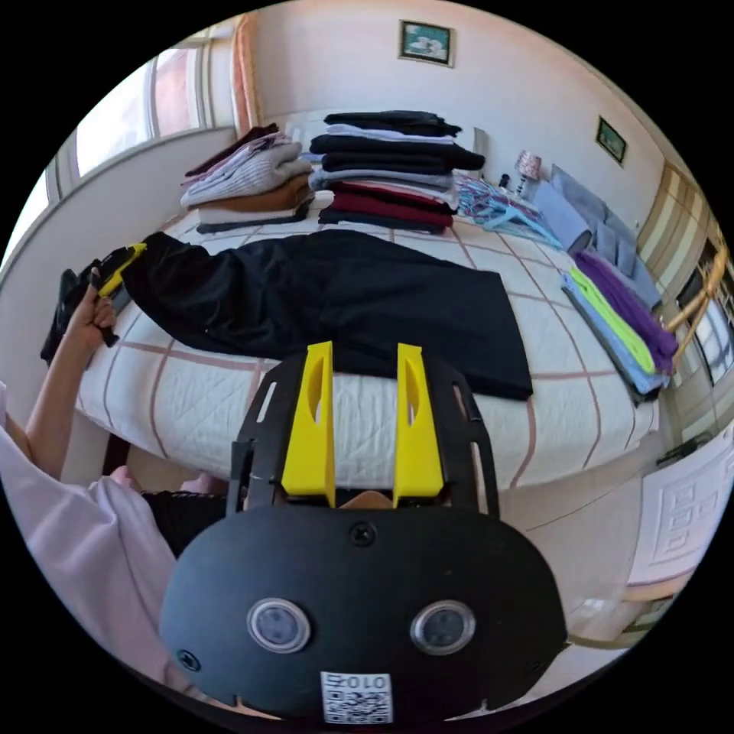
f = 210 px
How far does the spot at pixel (225, 321) lie from the point of view of this shot?
1. 26 centimeters
2. 254 centimeters
3. 119 centimeters
4. 56 centimeters
=> 1
Which one is closer to the lens, the spot at pixel (409, 460) or the spot at pixel (365, 479), in this image?
1. the spot at pixel (409, 460)
2. the spot at pixel (365, 479)
=> 1
I need to know if the spot at pixel (213, 211) is closer than 80 centimeters to the camera.
1. No
2. Yes
=> 2
How much farther off is the spot at pixel (445, 203) than the spot at pixel (445, 353)?
1. 21 centimeters
2. 69 centimeters
3. 38 centimeters
4. 12 centimeters
=> 4
Say the depth of the spot at pixel (528, 338).
1. 3 centimeters
2. 7 centimeters
3. 31 centimeters
4. 15 centimeters
=> 3
How far would I have to move to get from the spot at pixel (445, 353) to the spot at pixel (528, 338) in a straight line?
1. 19 centimeters
2. 11 centimeters
=> 1
